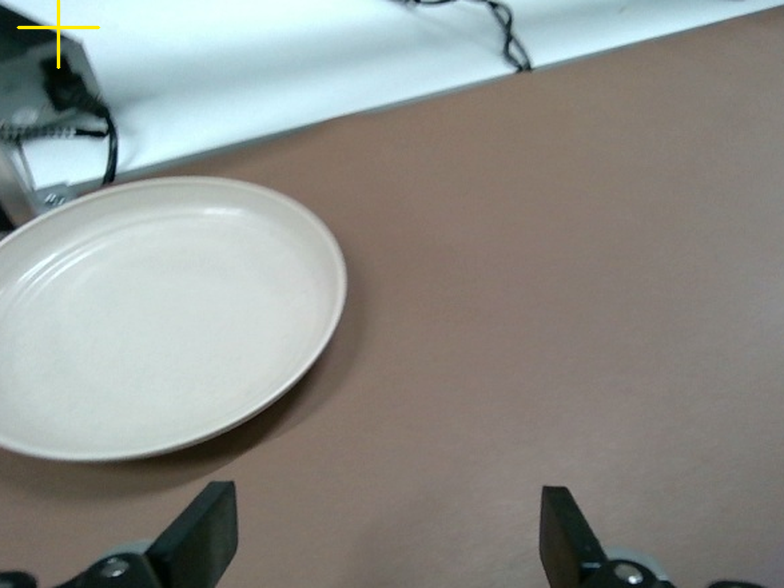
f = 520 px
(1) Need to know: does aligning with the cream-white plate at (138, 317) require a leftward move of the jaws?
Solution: yes
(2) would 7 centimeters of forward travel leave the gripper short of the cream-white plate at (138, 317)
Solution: yes
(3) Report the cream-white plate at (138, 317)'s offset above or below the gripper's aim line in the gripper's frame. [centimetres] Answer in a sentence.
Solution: Looking through the wrist camera, the vertical separation between the gripper's forward line and the cream-white plate at (138, 317) is 5.0 centimeters up.
